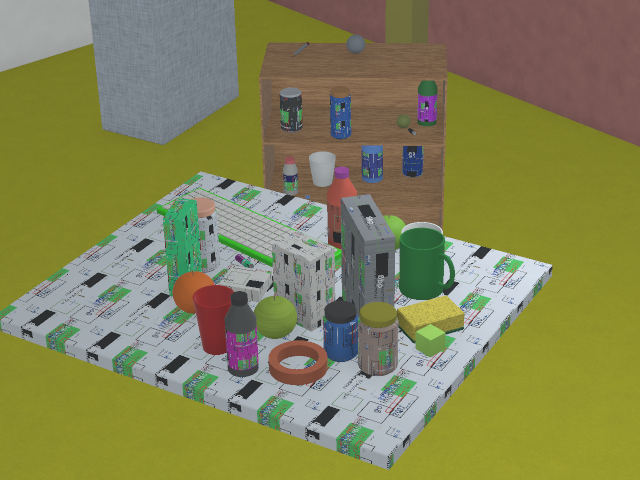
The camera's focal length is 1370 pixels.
(1) What distance separates the box at <181, 240> from the camera? I need it in cm.
Solution: ~264 cm
(2) What's nearer the camera in this picture, point <205, 413> or the mug at <423, 264>?
Solution: the mug at <423, 264>
(3) Find the depth of the jar at <340, 331>. I need it in cm.
Solution: ~246 cm
(4) farther from camera: point <154, 166> or point <273, 373>?
Solution: point <154, 166>
(5) So how far is the box at <181, 240> from the jar at <340, 331>? I need it in cm.
Solution: ~39 cm
